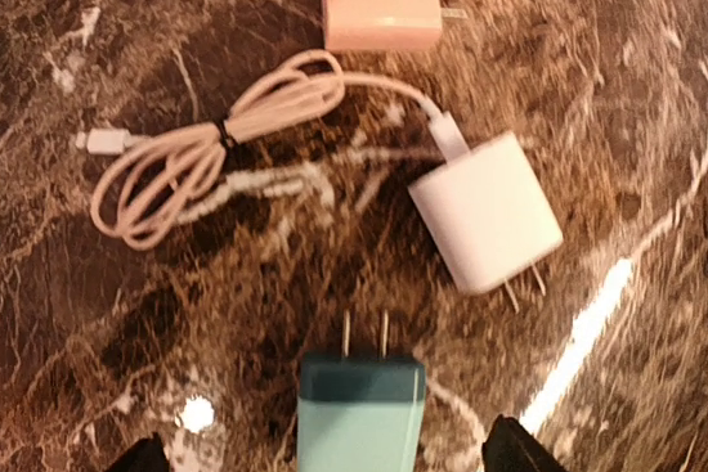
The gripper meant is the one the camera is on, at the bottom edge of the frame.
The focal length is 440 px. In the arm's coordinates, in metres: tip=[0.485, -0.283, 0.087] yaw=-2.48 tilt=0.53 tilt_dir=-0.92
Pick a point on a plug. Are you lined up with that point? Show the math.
Plug: pixel (359, 403)
Going straight down, the gripper lands at: (308, 413)
Error right in the picture: about 0.016 m
Error up in the picture: about 0.003 m
Picture right, in the arm's axes = (cos(yaw), sin(yaw)) = (cos(-2.48), sin(-2.48)) = (-0.789, -0.614)
Picture up, in the arm's axes = (-sin(yaw), cos(yaw)) = (0.614, -0.789)
Move = error right * picture right + error up * picture up = 0.016 * (-0.789, -0.614) + 0.003 * (0.614, -0.789) = (-0.011, -0.012) m
Goal = tip + move = (0.485, -0.283) + (-0.011, -0.012) = (0.474, -0.295) m
Distance to move = sqrt((-0.011)^2 + (-0.012)^2) = 0.016 m
Lined up (within 0.02 m)? 0.016 < 0.02, so yes
